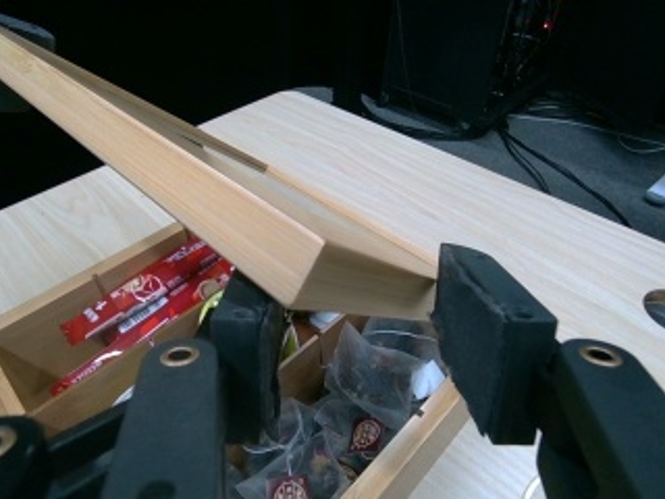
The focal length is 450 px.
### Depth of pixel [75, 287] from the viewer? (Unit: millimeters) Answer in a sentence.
Pixel [75, 287] is at a depth of 281 millimeters.

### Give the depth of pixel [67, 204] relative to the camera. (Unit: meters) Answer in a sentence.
Measured from the camera, pixel [67, 204] is 0.467 meters away.

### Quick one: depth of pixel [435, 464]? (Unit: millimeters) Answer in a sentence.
Pixel [435, 464] appears at a camera distance of 277 millimeters.

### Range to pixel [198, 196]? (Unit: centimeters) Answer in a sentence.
Pixel [198, 196] has a depth from the camera of 8.3 centimeters.

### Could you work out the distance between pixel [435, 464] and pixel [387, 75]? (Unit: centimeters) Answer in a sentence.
The segment joining pixel [435, 464] and pixel [387, 75] has a length of 179.0 centimeters.

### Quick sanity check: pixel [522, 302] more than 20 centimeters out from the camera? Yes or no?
no

